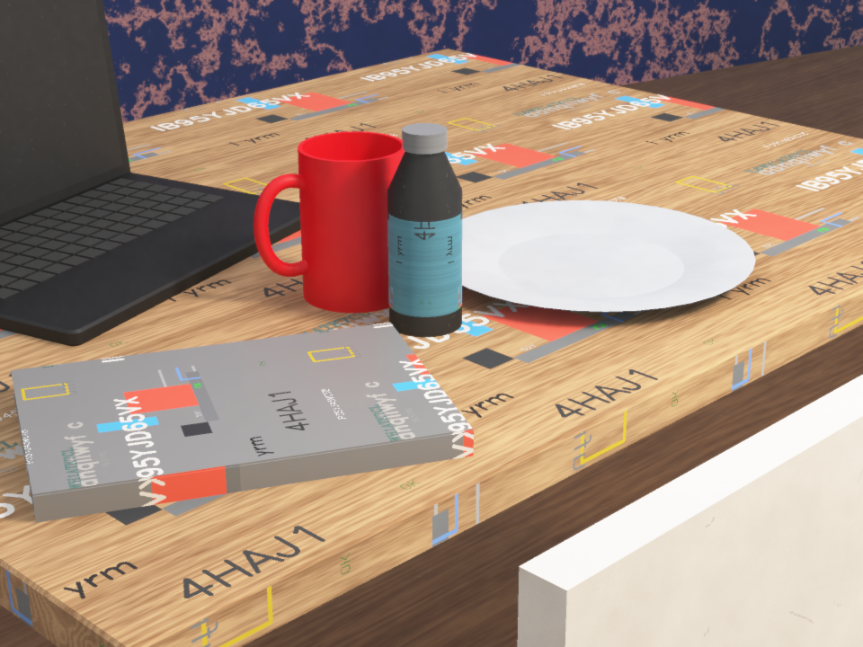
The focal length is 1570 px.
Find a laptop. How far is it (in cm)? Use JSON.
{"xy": [86, 194], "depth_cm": 132.5}
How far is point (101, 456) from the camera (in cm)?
87.5
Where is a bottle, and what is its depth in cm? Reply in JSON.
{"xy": [424, 236], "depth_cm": 104.3}
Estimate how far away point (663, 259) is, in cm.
119.9
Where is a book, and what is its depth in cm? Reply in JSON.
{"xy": [229, 420], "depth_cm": 91.6}
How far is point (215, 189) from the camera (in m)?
1.340
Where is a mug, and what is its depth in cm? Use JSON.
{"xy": [338, 219], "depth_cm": 108.6}
